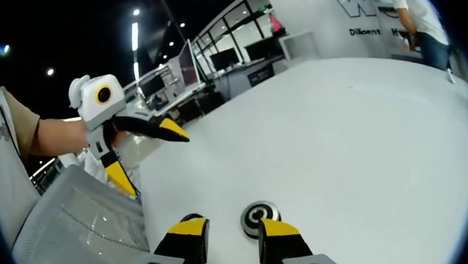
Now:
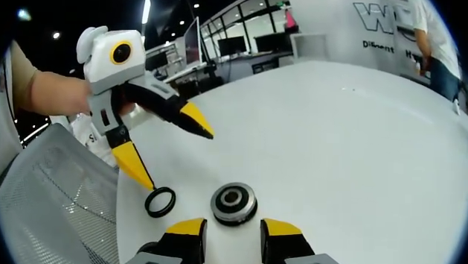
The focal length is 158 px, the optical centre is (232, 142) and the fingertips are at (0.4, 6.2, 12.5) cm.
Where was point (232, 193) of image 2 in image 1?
[259, 211]
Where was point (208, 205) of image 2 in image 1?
[238, 223]
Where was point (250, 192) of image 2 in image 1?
[273, 207]
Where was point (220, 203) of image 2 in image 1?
[249, 220]
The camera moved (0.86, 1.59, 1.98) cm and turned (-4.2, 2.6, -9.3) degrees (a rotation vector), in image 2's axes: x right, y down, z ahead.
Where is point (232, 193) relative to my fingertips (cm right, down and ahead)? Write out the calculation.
Match in image 1: (259, 211)
Lens distortion: small
Corrected for the turn = (259, 211) rotated by (4.2, -2.6, 9.3) degrees = (241, 200)
Disparity in x = 241 - 232 = 9 px, too small to triangulate
Depth ≈ 14.2 cm
Right of the camera ≈ 0.0 cm
Down from the camera ≈ 4.8 cm
Offset = (right, down, depth) - fingertips = (0.0, 4.8, 14.2) - (0.4, 6.2, 12.5) = (-0.4, -1.4, 1.7) cm
If I closed now, would that point be between the fingertips? no
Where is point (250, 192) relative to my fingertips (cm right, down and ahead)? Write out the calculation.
Match in image 1: (273, 207)
Lens distortion: small
Corrected for the turn = (273, 207) rotated by (4.2, -2.6, 9.3) degrees = (255, 198)
Disparity in y = 198 - 192 = 6 px, too small to triangulate
Depth ≈ 13.9 cm
Right of the camera ≈ 1.6 cm
Down from the camera ≈ 4.6 cm
Offset = (right, down, depth) - fingertips = (1.6, 4.6, 13.9) - (0.4, 6.2, 12.5) = (1.2, -1.6, 1.4) cm
If I closed now, would that point be between the fingertips? maybe
